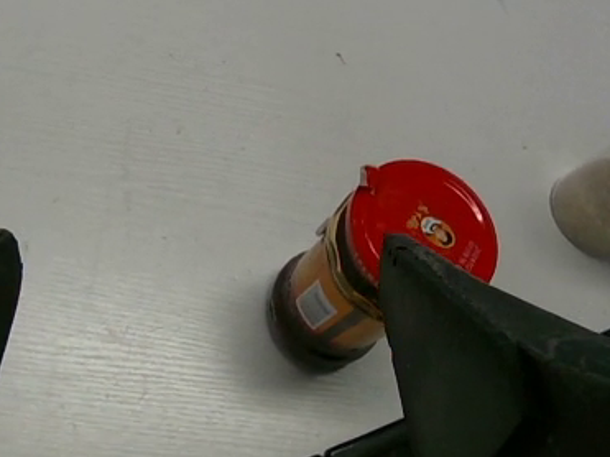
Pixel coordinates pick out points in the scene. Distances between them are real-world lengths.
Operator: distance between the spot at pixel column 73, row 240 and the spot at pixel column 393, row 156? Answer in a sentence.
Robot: The segment joining the spot at pixel column 73, row 240 and the spot at pixel column 393, row 156 has a length of 223 millimetres.
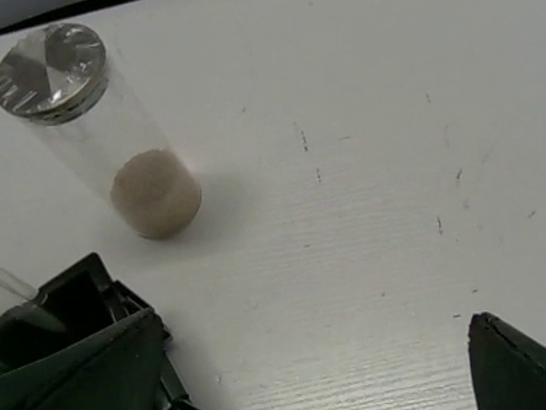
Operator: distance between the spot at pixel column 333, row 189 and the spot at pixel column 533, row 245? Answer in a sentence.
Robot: The segment joining the spot at pixel column 333, row 189 and the spot at pixel column 533, row 245 has a length of 152 millimetres.
